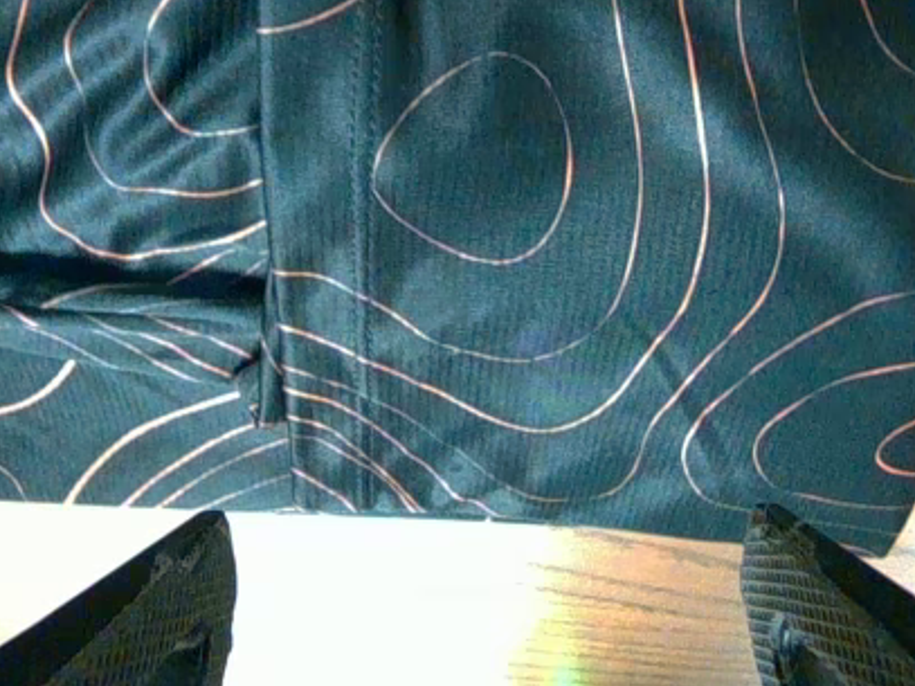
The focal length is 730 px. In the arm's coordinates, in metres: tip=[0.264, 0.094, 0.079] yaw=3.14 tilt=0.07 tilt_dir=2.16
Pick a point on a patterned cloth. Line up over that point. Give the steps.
Patterned cloth: pixel (468, 210)
Where the gripper would land: (472, 288)
Offset right in the image ~ 0.000 m
Offset up in the image ~ 0.018 m
Image right, in the arm's axes = (cos(yaw), sin(yaw)) = (cos(3.14), sin(3.14)) = (-1.000, 0.002)
Image up, in the arm's axes = (-sin(yaw), cos(yaw)) = (-0.002, -1.000)
Move = offset right * image right + offset up * image up = 0.000 * (-1.000, 0.002) + 0.018 * (-0.002, -1.000) = (0.000, -0.018) m
Target = tip + move = (0.264, 0.094) + (0.000, -0.018) = (0.264, 0.076) m
Distance to move = sqrt(0.000**2 + (-0.018)**2) = 0.018 m
Lined up already (within 0.02 m)? 0.018 < 0.02, so yes
